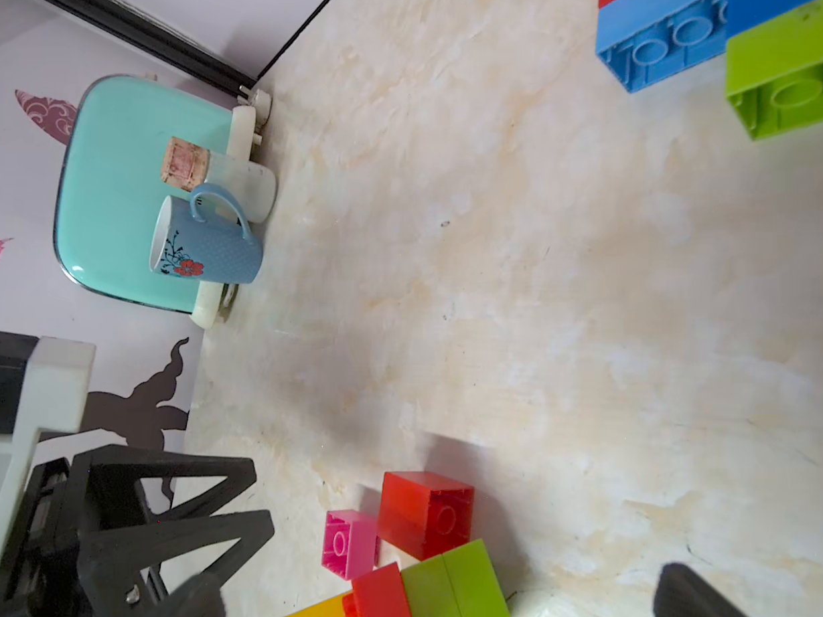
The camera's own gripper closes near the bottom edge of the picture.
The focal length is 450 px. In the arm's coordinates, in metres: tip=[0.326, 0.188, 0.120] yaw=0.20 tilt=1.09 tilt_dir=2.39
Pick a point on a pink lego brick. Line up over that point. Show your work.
Pink lego brick: pixel (350, 546)
Where the gripper would land: (664, 563)
Gap right in the image: about -0.176 m
Gap up in the image: about -0.003 m
Image right, in the arm's axes = (cos(yaw), sin(yaw)) = (cos(0.20), sin(0.20)) = (0.980, 0.199)
Image up, in the arm's axes = (-sin(yaw), cos(yaw)) = (-0.199, 0.980)
Move = gap right * image right + gap up * image up = -0.176 * (0.980, 0.199) + (-0.003) * (-0.199, 0.980) = (-0.172, -0.038) m
Goal = tip + move = (0.326, 0.188) + (-0.172, -0.038) = (0.154, 0.150) m
Length of the move = sqrt((-0.172)^2 + (-0.038)^2) = 0.176 m
Lined up already (within 0.02 m)? 0.176 >= 0.02, so no
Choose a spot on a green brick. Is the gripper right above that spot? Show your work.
Green brick: pixel (797, 61)
Where the gripper would land: (664, 563)
Gap right in the image: about 0.075 m
Gap up in the image: about 0.132 m
Image right, in the arm's axes = (cos(yaw), sin(yaw)) = (cos(0.20), sin(0.20)) = (0.980, 0.199)
Image up, in the arm's axes = (-sin(yaw), cos(yaw)) = (-0.199, 0.980)
Move = gap right * image right + gap up * image up = 0.075 * (0.980, 0.199) + 0.132 * (-0.199, 0.980) = (0.047, 0.144) m
Goal = tip + move = (0.326, 0.188) + (0.047, 0.144) = (0.373, 0.332) m
Length of the move = sqrt(0.047^2 + 0.144^2) = 0.151 m
Lined up (within 0.02 m)? 0.151 >= 0.02, so no
